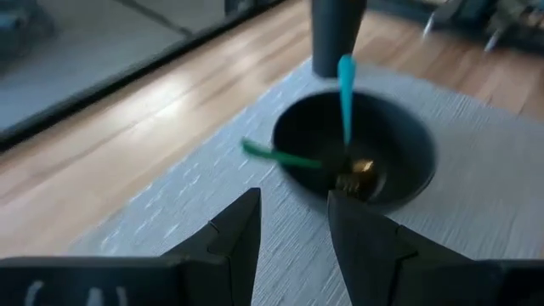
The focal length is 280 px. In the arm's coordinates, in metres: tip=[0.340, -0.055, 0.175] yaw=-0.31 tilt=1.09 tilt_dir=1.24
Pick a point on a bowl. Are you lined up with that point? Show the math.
Bowl: at (408, 161)
Going straight down, the gripper lands: below the image
Error right in the image ≈ 0.130 m
Error up in the image ≈ 0.123 m
Image right, in the arm's axes = (cos(yaw), sin(yaw)) = (cos(-0.31), sin(-0.31)) = (0.952, -0.305)
Image up, in the arm's axes = (-sin(yaw), cos(yaw)) = (0.305, 0.952)
Move = error right · image right + error up · image up = 0.130 · (0.952, -0.305) + 0.123 · (0.305, 0.952) = (0.161, 0.077) m
Target = tip + move = (0.340, -0.055) + (0.161, 0.077) = (0.501, 0.022) m
Length of the move = √(0.161² + 0.077²) = 0.178 m
Lined up (within 0.02 m)? 0.178 ≥ 0.02, so no
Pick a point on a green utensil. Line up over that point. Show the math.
Green utensil: at (276, 156)
Going straight down, the gripper lands: below the image
Error right in the image ≈ -0.006 m
Error up in the image ≈ 0.103 m
Image right, in the arm's axes = (cos(yaw), sin(yaw)) = (cos(-0.31), sin(-0.31)) = (0.952, -0.305)
Image up, in the arm's axes = (-sin(yaw), cos(yaw)) = (0.305, 0.952)
Move = error right · image right + error up · image up = -0.006 · (0.952, -0.305) + 0.103 · (0.305, 0.952) = (0.026, 0.100) m
Target = tip + move = (0.340, -0.055) + (0.026, 0.100) = (0.366, 0.045) m
Length of the move = √(0.026² + 0.100²) = 0.103 m
Already lined up (within 0.02 m)? 0.103 ≥ 0.02, so no
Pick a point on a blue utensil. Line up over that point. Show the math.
Blue utensil: at (346, 93)
Going straight down, the gripper lands: below the image
Error right in the image ≈ 0.070 m
Error up in the image ≈ 0.191 m
Image right, in the arm's axes = (cos(yaw), sin(yaw)) = (cos(-0.31), sin(-0.31)) = (0.952, -0.305)
Image up, in the arm's axes = (-sin(yaw), cos(yaw)) = (0.305, 0.952)
Move = error right · image right + error up · image up = 0.070 · (0.952, -0.305) + 0.191 · (0.305, 0.952) = (0.125, 0.160) m
Target = tip + move = (0.340, -0.055) + (0.125, 0.160) = (0.465, 0.105) m
Length of the move = √(0.125² + 0.160²) = 0.203 m
Already lined up (within 0.02 m)? 0.203 ≥ 0.02, so no
